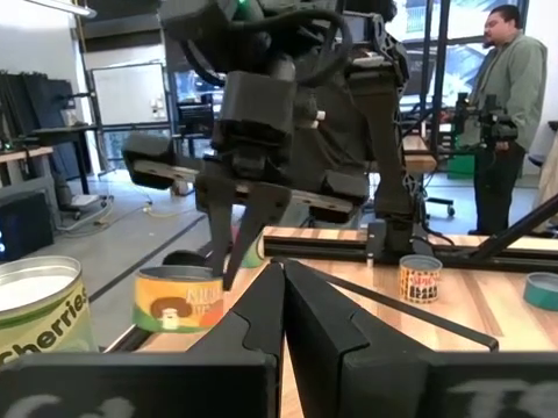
Estimate the distance from the camera to pixel (x=105, y=88).
Roughly 16.0 feet
Estimate how far from the lens pixel (x=66, y=189) is.
Roughly 11.8 feet
From the camera's point of view, which is nearer: pixel (x=451, y=144) or pixel (x=69, y=206)?
Pixel (x=451, y=144)
Along the viewing direction, how far away is pixel (x=420, y=317)?
Roughly 1.9 feet
How far is pixel (x=177, y=213) from me, looking through this camera?
Roughly 12.8 feet
I want to know how far pixel (x=41, y=100) is from the camera.
Roughly 12.2 feet
